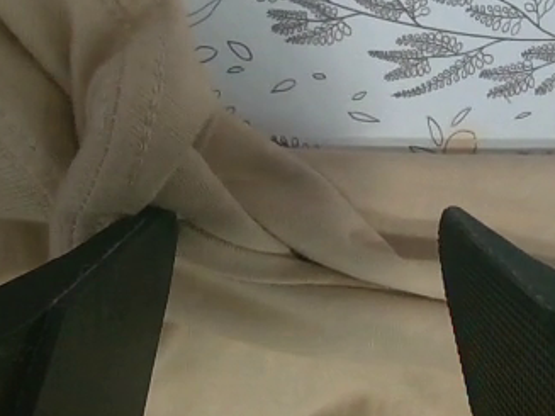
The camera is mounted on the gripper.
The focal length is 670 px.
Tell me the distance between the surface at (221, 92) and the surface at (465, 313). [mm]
Best guess: 71 millimetres.
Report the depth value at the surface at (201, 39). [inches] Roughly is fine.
It's about 6 inches away.
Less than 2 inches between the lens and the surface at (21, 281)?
Nope.
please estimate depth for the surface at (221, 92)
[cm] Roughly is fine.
The surface at (221, 92) sits about 15 centimetres away.
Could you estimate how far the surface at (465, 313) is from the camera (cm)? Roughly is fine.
The camera is 12 centimetres from the surface at (465, 313).
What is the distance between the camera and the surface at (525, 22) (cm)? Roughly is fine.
Maybe 17 centimetres.
